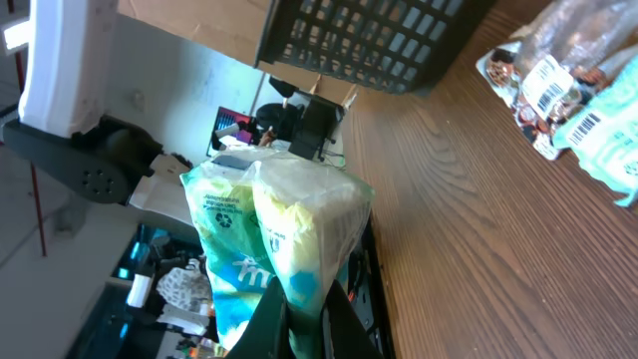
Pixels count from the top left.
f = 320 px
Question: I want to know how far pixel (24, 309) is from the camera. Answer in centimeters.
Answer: Close to 335 centimeters.

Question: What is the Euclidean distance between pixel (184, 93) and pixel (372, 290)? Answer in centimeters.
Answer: About 391 centimeters apart.

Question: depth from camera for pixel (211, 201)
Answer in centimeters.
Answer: The camera is 10 centimeters from pixel (211, 201).

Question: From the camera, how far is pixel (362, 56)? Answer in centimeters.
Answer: Its depth is about 49 centimeters.

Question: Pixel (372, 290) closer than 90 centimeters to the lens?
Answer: Yep.

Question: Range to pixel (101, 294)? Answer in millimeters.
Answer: That's 3876 millimeters.

